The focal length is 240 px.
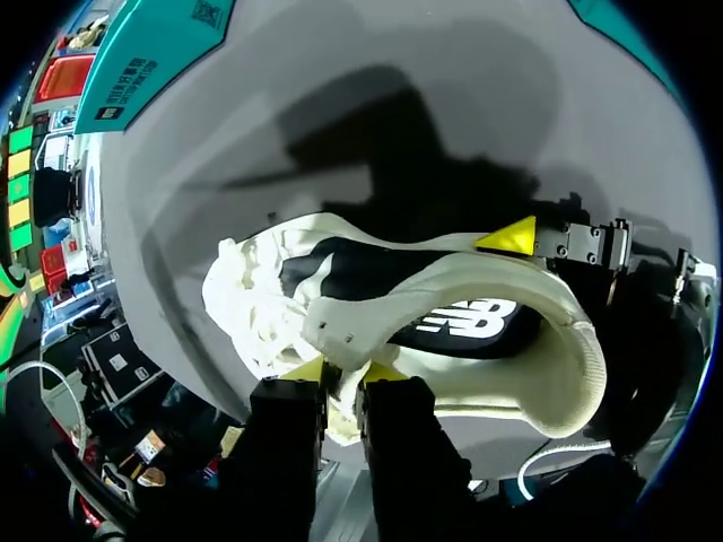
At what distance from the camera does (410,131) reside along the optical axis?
143 mm

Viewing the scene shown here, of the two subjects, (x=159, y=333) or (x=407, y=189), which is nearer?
(x=407, y=189)

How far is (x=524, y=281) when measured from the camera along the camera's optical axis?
80 mm

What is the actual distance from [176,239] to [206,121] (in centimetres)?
16.2

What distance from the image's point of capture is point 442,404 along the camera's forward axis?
0.346 ft

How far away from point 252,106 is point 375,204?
153mm

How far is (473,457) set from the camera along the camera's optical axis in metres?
0.214

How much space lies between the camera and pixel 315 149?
0.168 meters

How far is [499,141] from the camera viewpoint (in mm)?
123

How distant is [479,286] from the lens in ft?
0.271

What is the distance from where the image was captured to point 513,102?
10.8 cm

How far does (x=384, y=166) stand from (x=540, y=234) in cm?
12.5

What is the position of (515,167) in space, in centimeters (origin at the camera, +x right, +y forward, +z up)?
(11.1, 12.5, 7.0)

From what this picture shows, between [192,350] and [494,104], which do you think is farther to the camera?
[192,350]

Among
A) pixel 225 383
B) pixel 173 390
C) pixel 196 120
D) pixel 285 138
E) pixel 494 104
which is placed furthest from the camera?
pixel 173 390

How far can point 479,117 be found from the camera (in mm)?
123

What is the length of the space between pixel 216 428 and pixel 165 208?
118.9cm

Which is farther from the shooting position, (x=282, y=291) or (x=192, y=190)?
(x=192, y=190)

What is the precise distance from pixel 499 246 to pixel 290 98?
0.193 m

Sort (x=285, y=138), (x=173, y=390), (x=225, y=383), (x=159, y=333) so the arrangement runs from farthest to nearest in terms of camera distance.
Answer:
(x=173, y=390)
(x=159, y=333)
(x=225, y=383)
(x=285, y=138)

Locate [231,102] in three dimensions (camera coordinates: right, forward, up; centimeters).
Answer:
(-12.5, 17.6, 17.2)

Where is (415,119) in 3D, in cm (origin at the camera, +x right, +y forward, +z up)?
(4.3, 13.8, 10.5)

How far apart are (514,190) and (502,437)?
0.271m
